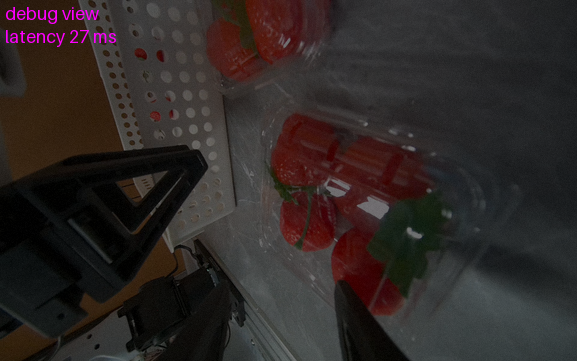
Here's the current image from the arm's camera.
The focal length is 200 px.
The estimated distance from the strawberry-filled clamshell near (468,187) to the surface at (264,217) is 6.6 in.
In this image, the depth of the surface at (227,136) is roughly 8.7 in.
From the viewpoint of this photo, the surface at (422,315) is 4.5 in away.
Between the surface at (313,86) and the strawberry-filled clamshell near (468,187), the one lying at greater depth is the surface at (313,86).
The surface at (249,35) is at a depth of 4.3 in.
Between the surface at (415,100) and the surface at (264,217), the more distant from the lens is the surface at (264,217).
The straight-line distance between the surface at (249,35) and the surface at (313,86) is 1.8 in.
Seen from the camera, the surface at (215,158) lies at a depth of 8.5 in.
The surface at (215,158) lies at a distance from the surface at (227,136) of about 1.0 in.
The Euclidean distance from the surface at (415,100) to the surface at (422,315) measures 4.3 in.
